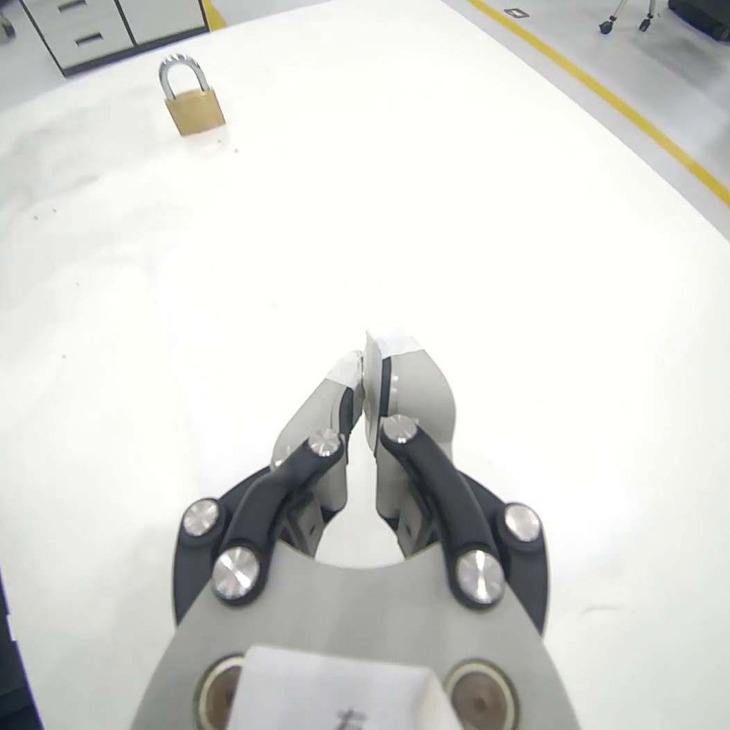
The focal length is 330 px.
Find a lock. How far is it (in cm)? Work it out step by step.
Position in the image: (191, 104)
Opposite edges: (164, 102), (209, 85)
Apparent size = √((209 - 164)² + (102 - 85)²) = 48 px
True size ≈ 4.3 cm
Distance from the camera = focal length · true size / apparent size = 330 · 4.3 / 48 = 29.6 cm
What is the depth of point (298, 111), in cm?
31.6
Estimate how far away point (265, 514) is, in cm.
6.9
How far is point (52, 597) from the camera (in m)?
0.169
